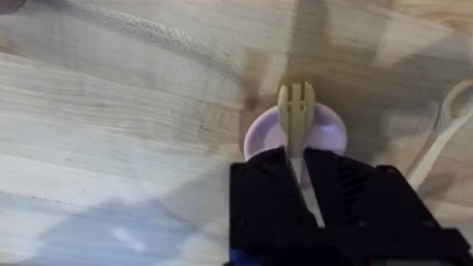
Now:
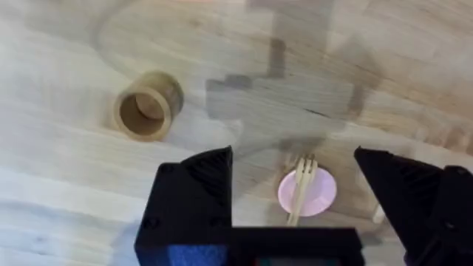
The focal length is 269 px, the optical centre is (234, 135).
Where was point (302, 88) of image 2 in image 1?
out of view
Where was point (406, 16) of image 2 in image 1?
out of view
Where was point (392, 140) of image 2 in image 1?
[462, 47]
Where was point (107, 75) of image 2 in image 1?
out of view
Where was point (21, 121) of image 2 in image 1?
out of view
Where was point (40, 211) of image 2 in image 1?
out of view
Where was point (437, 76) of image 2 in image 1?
out of view
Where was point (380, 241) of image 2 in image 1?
hidden
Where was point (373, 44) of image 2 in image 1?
out of view
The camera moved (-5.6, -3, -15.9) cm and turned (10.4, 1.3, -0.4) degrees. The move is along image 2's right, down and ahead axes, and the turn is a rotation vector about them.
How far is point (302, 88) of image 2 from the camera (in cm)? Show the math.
Same point in image 1: out of view, so can't triangulate
Depth by eye ≈ 32.1 cm
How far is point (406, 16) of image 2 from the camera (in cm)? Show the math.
Same point in image 1: out of view, so can't triangulate
Depth by eye ≈ 29.4 cm
